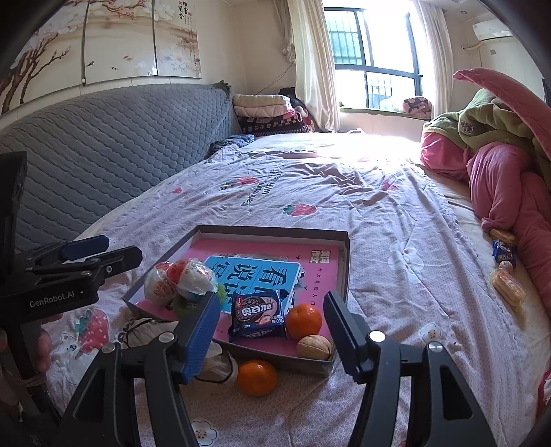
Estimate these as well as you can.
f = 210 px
Measure pixel 321,127 to pixel 393,311, straight line. (Unit: meters) Digits only. -> 2.5
Estimate how far from the lens pixel 155,78 is. (Unit: meters) Digits only. -> 1.0
Quick one: depth of pixel 353,100? (Unit: meters) Digits only. -> 2.6
I'm trying to figure out how much farther back pixel 228,101 is than pixel 393,311. Any idea? (Unit: meters) Digits only. -> 1.3
